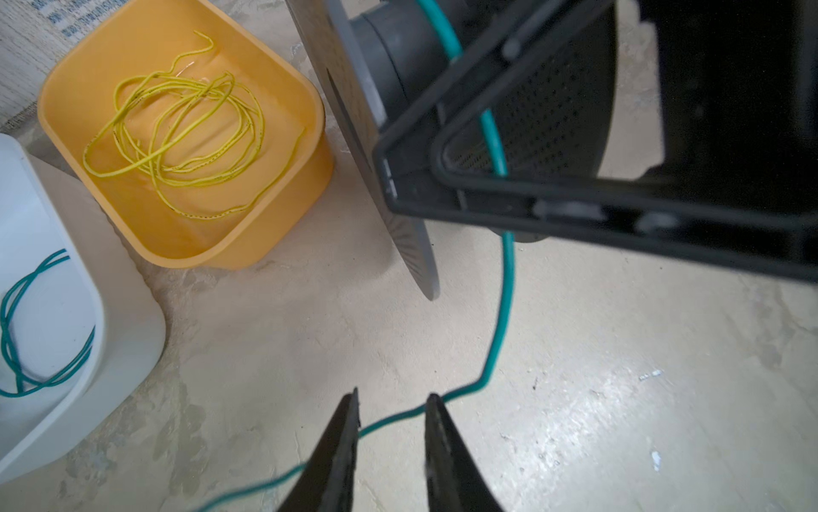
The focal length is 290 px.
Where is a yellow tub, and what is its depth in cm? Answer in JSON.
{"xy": [134, 45], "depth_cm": 28.1}
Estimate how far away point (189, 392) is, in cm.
23.2
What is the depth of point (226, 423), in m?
0.223
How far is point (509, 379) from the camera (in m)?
0.209
